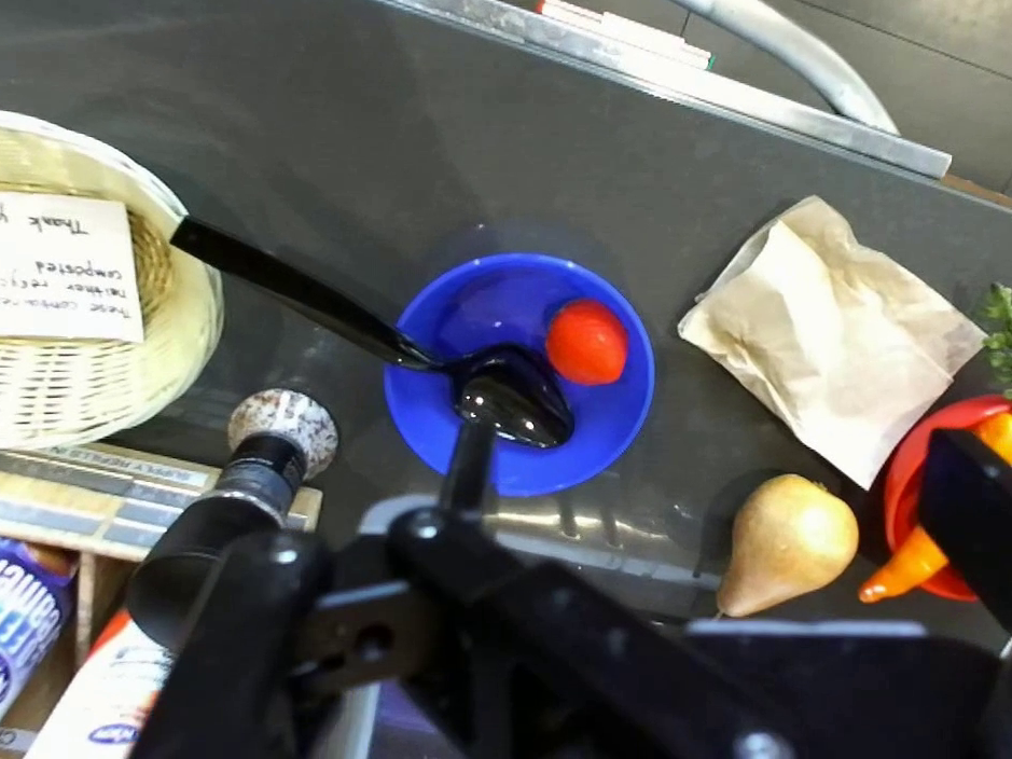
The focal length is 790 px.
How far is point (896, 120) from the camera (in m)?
1.28
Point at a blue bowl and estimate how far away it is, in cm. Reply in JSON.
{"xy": [606, 436], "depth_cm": 43.9}
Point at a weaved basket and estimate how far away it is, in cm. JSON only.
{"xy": [41, 392], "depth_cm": 41.2}
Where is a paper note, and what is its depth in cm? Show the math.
Pixel: (9, 264)
Endpoints: (6, 337), (14, 192)
Apparent span = √((14 - 6)² + (337 - 192)²) = 145 px
True span ≈ 7.6 cm
Depth = focal length × true span / apparent span = 790 × 7.6 / 145 = 41.4 cm
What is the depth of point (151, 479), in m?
0.45
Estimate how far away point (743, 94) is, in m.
0.43
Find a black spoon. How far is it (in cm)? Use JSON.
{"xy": [466, 375], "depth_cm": 42.9}
